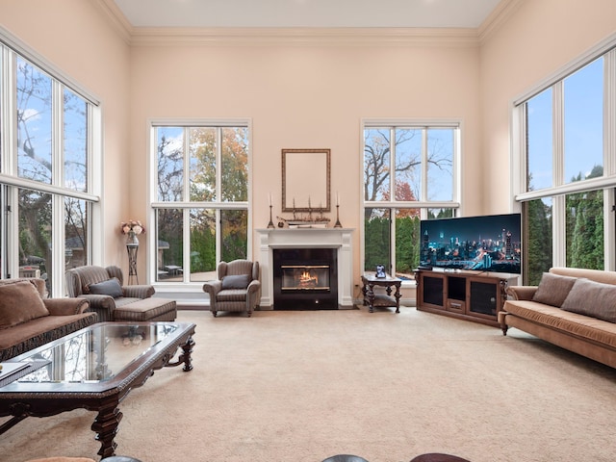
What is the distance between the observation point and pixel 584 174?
4.50 meters

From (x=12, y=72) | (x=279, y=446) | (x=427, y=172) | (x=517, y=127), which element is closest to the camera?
(x=279, y=446)

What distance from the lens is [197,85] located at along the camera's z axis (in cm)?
666

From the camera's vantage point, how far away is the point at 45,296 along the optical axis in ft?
12.9

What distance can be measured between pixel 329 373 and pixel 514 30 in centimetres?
611

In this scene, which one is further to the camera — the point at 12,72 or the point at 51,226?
the point at 51,226

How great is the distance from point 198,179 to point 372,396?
17.5 feet

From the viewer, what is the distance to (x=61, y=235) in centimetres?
505

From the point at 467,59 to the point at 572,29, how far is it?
2324mm

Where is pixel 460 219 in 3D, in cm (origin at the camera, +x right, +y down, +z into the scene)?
(247, -18, 570)

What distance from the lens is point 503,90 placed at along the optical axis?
239 inches

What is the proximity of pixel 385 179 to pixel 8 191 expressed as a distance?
5736mm

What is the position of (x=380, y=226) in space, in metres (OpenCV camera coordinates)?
(1.41, -0.08, 6.86)

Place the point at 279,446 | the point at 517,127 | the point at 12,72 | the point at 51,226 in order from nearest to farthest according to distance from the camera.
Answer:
the point at 279,446, the point at 12,72, the point at 51,226, the point at 517,127

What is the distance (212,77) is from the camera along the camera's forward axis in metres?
6.66

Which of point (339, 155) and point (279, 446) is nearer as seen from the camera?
point (279, 446)

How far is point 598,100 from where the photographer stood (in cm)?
435

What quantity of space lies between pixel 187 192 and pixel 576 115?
631cm

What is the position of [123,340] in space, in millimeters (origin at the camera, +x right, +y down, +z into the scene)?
(-1547, 917, 2961)

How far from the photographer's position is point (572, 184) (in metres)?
4.61

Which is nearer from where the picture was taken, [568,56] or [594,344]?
[594,344]

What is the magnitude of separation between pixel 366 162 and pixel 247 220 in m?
2.55

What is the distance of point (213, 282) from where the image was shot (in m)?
5.83
